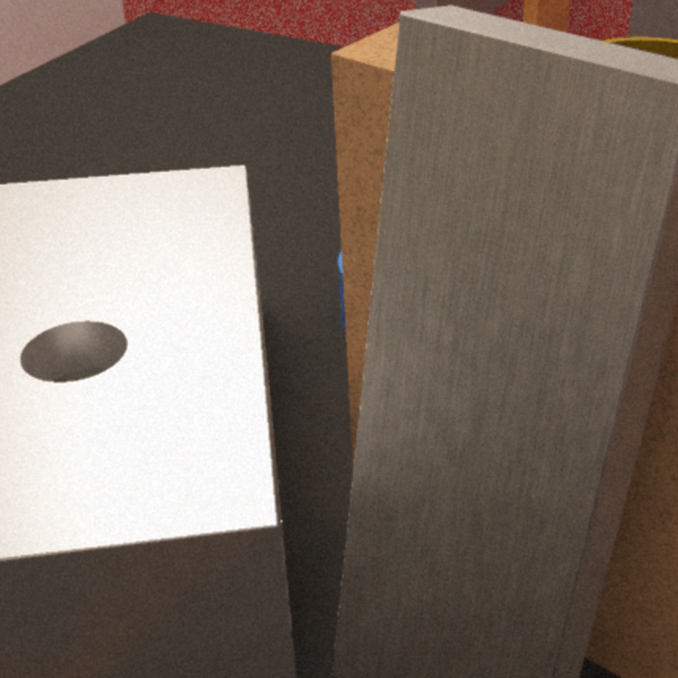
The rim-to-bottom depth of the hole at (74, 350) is 0.02 meters.
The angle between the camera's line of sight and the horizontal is 36 degrees.
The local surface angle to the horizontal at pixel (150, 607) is 90 degrees.
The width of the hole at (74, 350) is 0.03 meters.
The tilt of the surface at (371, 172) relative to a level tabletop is 90 degrees.
